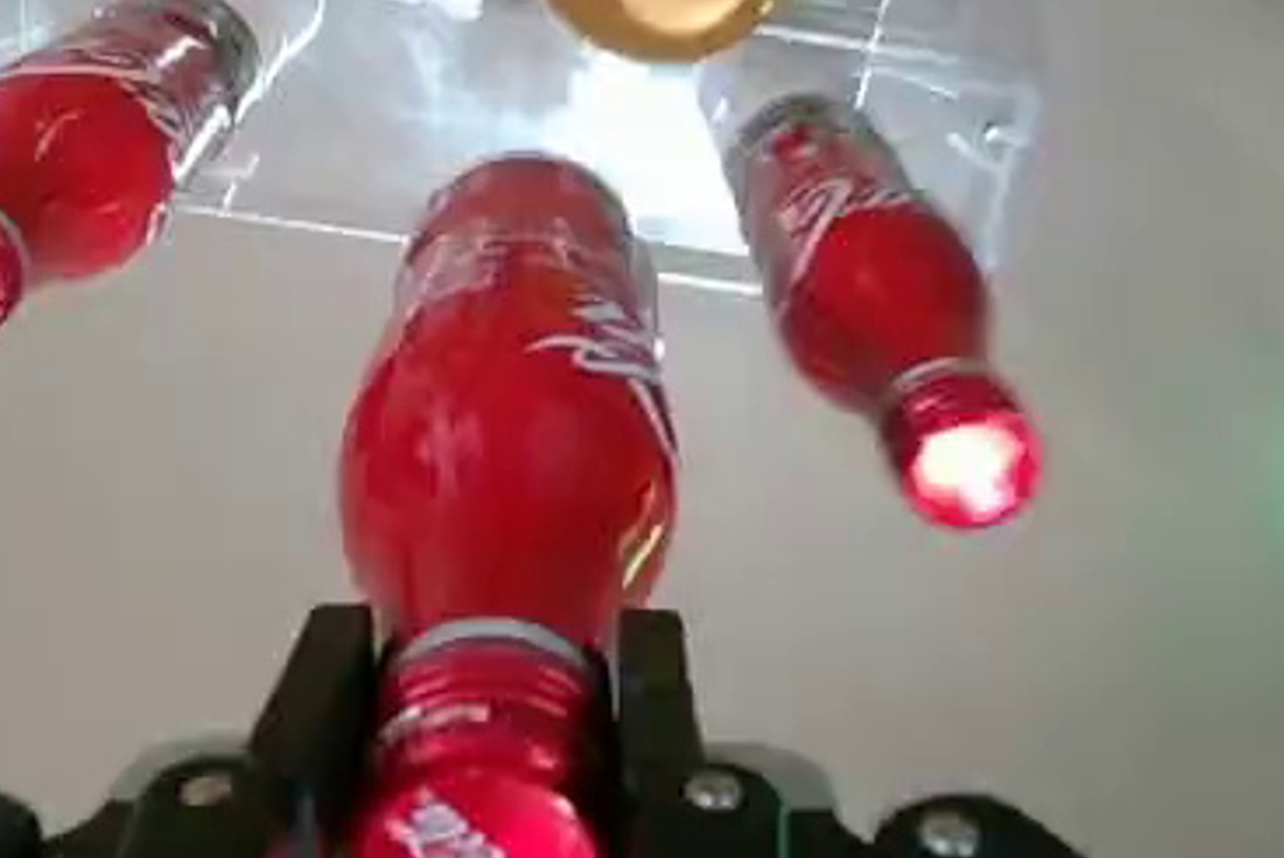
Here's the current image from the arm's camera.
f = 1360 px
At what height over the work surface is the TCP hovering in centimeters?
43.2 centimeters

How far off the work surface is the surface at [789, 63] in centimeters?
15.1 centimeters

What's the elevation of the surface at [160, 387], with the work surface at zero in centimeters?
0.0 centimeters

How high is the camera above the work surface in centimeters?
56.2 centimeters

